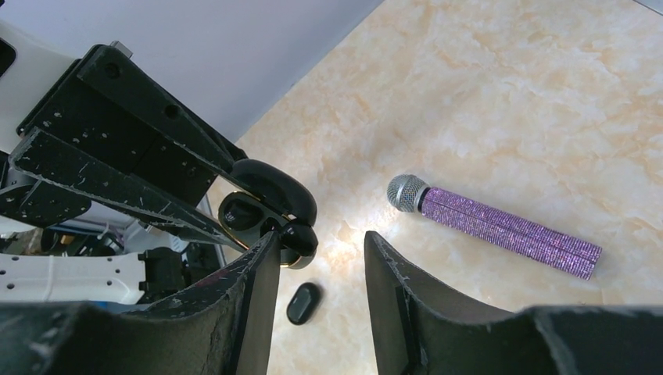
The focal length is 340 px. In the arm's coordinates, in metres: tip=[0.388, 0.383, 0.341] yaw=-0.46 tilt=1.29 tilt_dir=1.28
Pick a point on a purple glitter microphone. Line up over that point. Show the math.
Purple glitter microphone: pixel (567, 253)
Going straight down, the gripper lands at: (459, 290)
Error right in the picture ~ 0.115 m
Error up in the picture ~ 0.027 m
Picture right, in the arm's axes = (cos(yaw), sin(yaw)) = (cos(-0.46), sin(-0.46)) = (0.896, -0.444)
Picture up, in the arm's axes = (-sin(yaw), cos(yaw)) = (0.444, 0.896)
Move = error right * picture right + error up * picture up = 0.115 * (0.896, -0.444) + 0.027 * (0.444, 0.896) = (0.115, -0.027) m
Goal = tip + move = (0.388, 0.383) + (0.115, -0.027) = (0.503, 0.356) m
Length of the move = sqrt(0.115**2 + (-0.027)**2) = 0.118 m
Lined up to begin with (within 0.02 m)? 0.118 >= 0.02, so no
